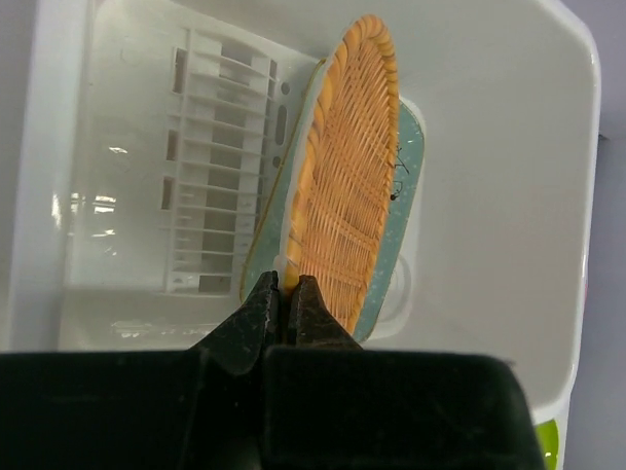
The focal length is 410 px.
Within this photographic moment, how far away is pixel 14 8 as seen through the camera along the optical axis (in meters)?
0.23

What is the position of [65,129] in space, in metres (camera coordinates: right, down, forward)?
(-0.072, -0.031, 0.115)

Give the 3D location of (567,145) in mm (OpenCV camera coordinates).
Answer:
(193, -68, 306)

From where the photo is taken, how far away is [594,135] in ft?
0.98

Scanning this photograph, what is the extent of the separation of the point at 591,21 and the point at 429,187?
0.874ft

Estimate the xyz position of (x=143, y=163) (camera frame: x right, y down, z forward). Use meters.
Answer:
(-0.106, -0.045, 0.250)

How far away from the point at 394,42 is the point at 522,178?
0.15 m

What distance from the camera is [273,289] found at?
12.3 centimetres

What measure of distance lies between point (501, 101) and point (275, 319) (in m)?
0.32

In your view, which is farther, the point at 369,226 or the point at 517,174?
the point at 517,174

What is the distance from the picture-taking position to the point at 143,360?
3.4 cm

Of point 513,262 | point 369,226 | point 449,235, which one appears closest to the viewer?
point 369,226

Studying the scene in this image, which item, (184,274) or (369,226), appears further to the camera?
(184,274)

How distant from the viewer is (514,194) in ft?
1.10

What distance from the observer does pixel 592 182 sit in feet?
0.98

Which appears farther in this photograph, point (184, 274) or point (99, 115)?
point (184, 274)

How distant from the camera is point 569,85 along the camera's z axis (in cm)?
30.2

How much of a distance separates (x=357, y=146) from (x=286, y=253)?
0.09 m

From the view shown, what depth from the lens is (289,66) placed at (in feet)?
1.01

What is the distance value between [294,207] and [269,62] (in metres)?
0.21

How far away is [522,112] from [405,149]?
0.316ft

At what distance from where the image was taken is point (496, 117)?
344mm

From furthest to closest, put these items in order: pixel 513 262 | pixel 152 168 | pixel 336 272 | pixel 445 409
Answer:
pixel 513 262
pixel 152 168
pixel 336 272
pixel 445 409
